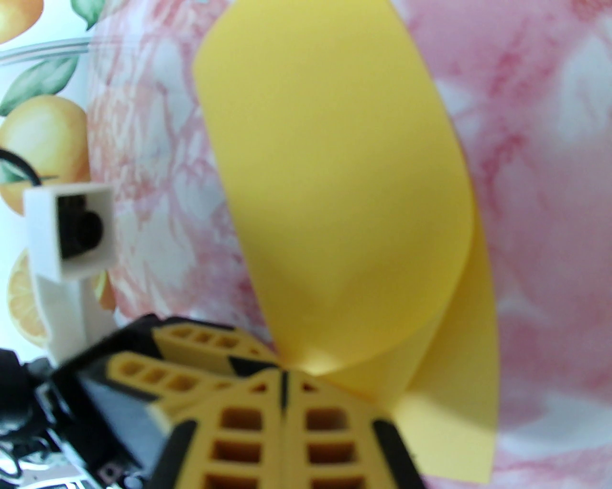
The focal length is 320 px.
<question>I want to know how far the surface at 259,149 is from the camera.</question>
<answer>Around 11.6 cm.</answer>
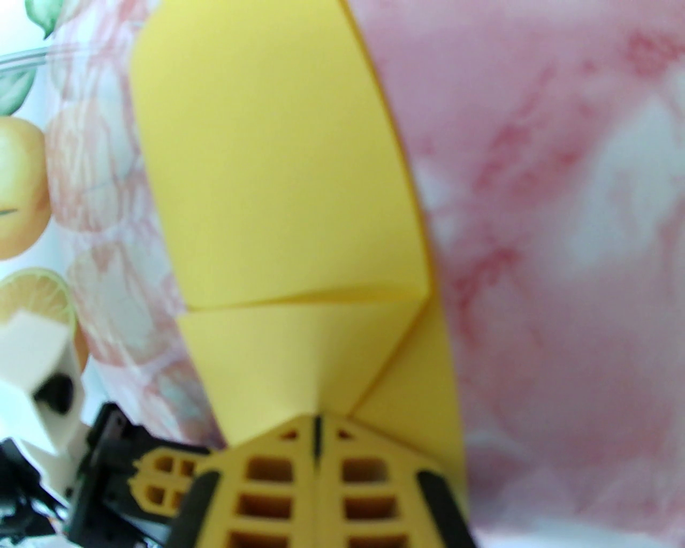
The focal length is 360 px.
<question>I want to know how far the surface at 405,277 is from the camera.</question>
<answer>Around 6.4 cm.</answer>
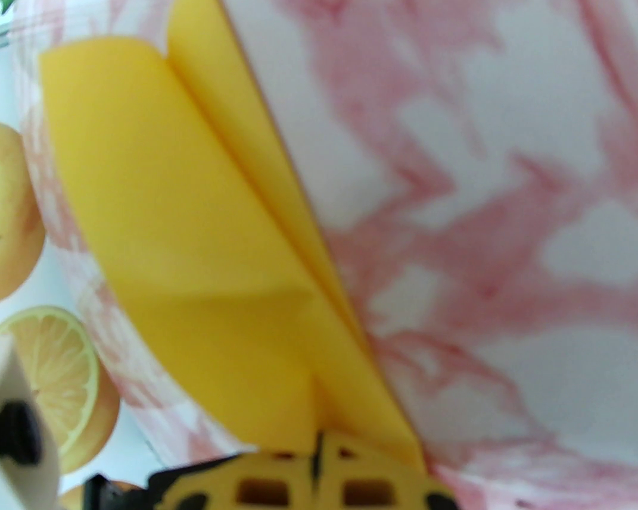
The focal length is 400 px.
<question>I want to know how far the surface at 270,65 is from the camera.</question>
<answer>Around 7.3 cm.</answer>
